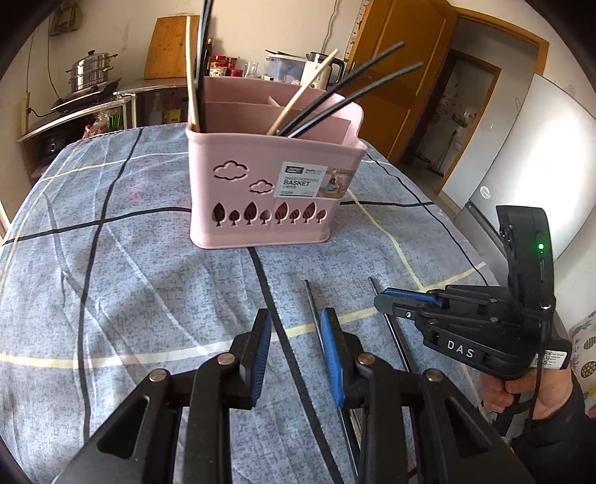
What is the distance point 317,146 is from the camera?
15.4cm

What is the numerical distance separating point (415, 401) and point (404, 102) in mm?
1839

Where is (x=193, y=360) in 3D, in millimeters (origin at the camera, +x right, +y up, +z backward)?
(-69, -70, -133)

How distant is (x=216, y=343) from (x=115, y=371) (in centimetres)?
8.2

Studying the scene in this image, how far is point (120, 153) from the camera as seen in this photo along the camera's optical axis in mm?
272

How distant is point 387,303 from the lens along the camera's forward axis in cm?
18.7

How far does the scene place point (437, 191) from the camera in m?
2.478

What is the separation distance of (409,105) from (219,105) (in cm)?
177.0

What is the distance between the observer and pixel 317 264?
218mm

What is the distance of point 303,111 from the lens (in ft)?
0.470

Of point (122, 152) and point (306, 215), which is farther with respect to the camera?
point (122, 152)

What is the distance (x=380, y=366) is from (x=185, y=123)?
516 millimetres

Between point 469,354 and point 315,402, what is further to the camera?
point 315,402

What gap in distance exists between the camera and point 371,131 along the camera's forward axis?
140.4cm

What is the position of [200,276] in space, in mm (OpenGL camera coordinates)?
(-77, -16, -176)

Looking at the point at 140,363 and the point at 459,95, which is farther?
the point at 459,95

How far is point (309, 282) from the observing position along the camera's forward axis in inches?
7.93

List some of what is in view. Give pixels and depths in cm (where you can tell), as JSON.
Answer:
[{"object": "counter", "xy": [143, 83]}, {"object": "pink chopstick basket", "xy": [268, 194], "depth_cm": 18.1}]
